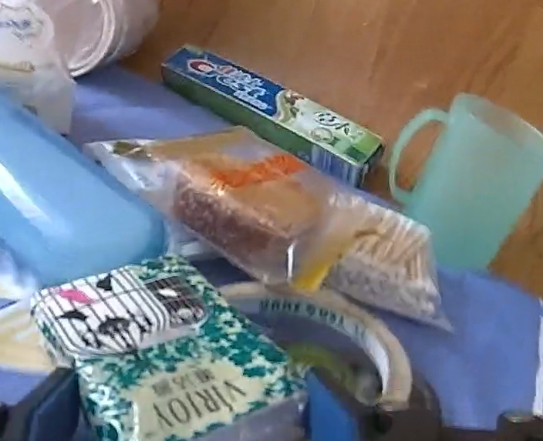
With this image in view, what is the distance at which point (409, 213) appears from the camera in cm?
38.8

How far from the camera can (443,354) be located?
25.6cm

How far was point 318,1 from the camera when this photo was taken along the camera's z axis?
0.47m

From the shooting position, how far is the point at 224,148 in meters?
0.26

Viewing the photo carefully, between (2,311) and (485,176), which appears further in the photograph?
(485,176)

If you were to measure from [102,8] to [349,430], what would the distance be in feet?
1.25

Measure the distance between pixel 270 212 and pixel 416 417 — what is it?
144mm

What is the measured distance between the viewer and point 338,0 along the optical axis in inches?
18.24

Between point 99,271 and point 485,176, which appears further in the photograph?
point 485,176

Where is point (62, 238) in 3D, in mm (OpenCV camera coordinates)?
(-72, 6, 189)

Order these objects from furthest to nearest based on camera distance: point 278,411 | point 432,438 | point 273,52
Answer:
point 273,52, point 278,411, point 432,438

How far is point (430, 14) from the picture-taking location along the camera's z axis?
429 mm

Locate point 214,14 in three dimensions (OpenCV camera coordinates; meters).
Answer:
(-0.051, -0.197, 0.523)

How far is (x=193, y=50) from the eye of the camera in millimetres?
486

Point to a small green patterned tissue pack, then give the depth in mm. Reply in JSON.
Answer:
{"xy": [179, 373], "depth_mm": 146}

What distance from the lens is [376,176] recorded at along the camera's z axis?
43.3 centimetres

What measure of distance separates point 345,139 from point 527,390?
0.772 ft

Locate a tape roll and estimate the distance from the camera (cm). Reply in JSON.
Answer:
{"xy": [364, 343], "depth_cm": 21.1}

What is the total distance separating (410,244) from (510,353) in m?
0.08
